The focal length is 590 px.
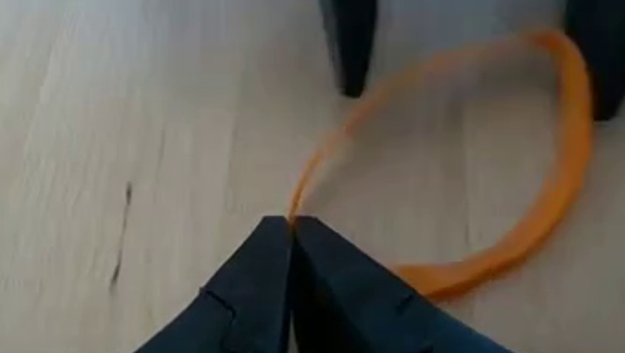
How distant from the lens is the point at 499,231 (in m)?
0.112

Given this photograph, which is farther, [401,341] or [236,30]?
[236,30]

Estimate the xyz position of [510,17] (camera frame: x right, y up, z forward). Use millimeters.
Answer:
(42, 34, 131)

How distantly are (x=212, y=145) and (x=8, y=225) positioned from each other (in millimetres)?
44

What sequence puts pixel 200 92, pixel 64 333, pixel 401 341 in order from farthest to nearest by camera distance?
pixel 200 92
pixel 64 333
pixel 401 341

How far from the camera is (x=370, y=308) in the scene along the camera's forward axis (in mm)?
74

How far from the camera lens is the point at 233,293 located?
0.245 feet

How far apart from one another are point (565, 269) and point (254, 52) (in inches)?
2.86

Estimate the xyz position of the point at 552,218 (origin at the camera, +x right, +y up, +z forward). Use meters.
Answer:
(0.041, -0.007, 0.110)

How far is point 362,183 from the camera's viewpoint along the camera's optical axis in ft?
0.378

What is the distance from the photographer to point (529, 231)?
0.110 meters

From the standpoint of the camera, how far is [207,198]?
0.114 metres

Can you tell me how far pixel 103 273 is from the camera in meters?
0.107

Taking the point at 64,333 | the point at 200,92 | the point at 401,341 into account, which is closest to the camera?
the point at 401,341

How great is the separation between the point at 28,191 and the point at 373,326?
3.13 inches

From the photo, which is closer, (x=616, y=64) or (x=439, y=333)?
(x=439, y=333)

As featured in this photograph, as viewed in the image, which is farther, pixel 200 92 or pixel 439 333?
pixel 200 92

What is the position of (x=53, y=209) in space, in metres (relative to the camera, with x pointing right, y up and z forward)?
(-0.051, -0.007, 0.112)

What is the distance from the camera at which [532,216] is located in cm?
11.2

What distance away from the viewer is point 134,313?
0.342 feet
